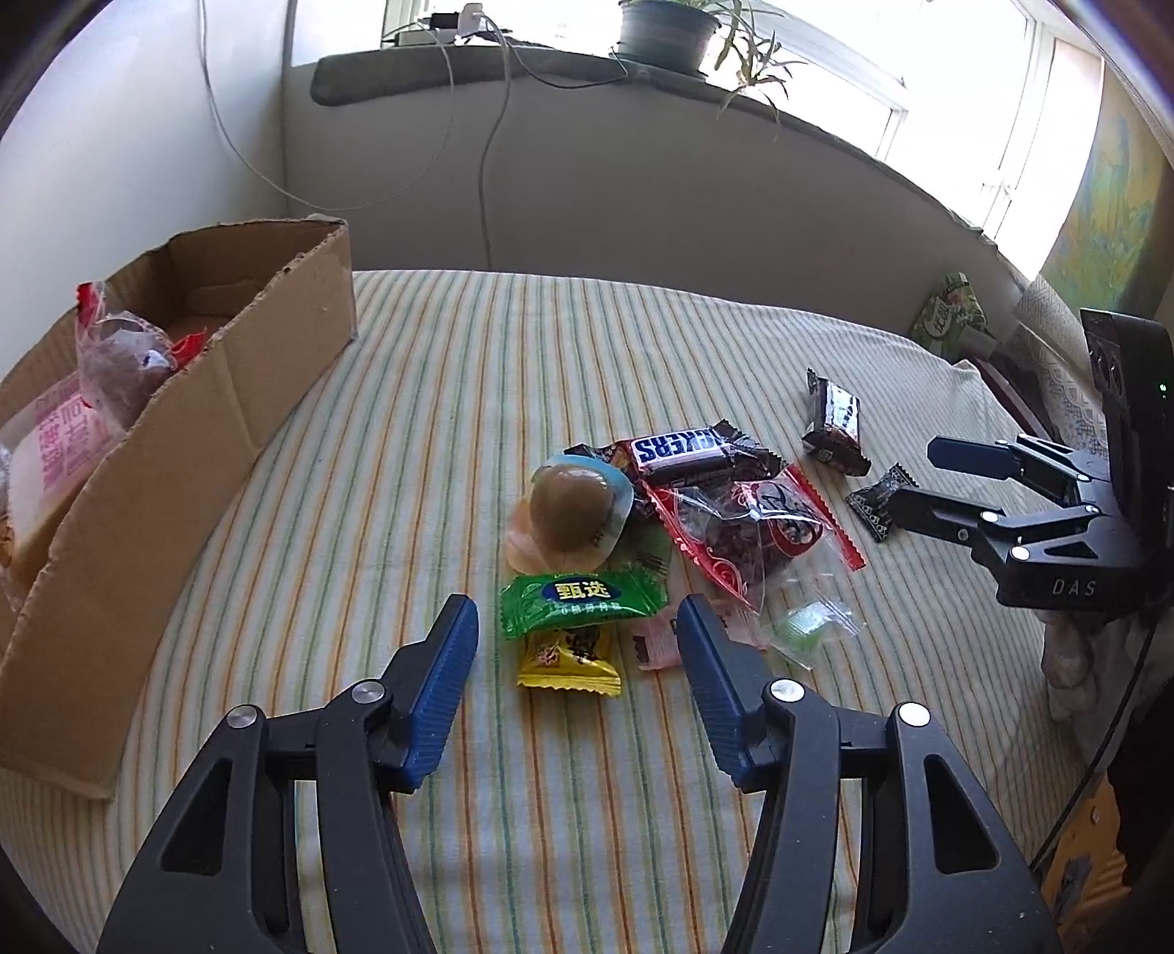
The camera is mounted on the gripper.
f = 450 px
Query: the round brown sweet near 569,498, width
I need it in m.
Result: About 0.026m.
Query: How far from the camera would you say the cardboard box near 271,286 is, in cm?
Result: Close to 12.1cm.
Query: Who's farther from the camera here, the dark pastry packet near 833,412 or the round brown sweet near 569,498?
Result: The dark pastry packet, by depth.
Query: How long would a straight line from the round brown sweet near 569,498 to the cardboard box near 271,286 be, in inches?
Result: They're about 5.1in apart.
